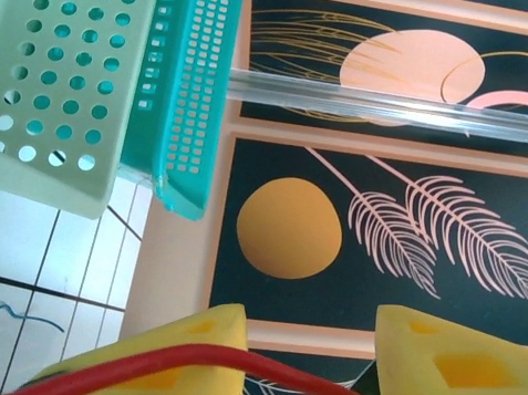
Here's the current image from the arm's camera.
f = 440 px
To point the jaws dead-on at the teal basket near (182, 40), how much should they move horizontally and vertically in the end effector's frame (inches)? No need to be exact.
Left by 3 inches, up by 1 inch.

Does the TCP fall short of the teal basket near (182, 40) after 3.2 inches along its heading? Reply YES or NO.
YES.

